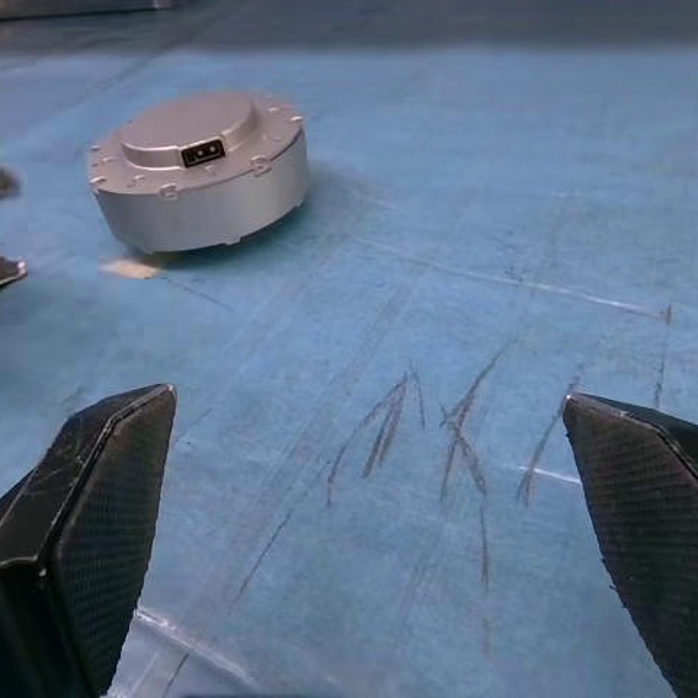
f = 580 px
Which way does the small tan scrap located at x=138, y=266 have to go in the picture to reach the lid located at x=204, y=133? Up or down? up
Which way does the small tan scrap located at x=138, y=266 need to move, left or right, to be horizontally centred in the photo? right
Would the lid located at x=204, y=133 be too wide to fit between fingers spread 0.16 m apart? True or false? false
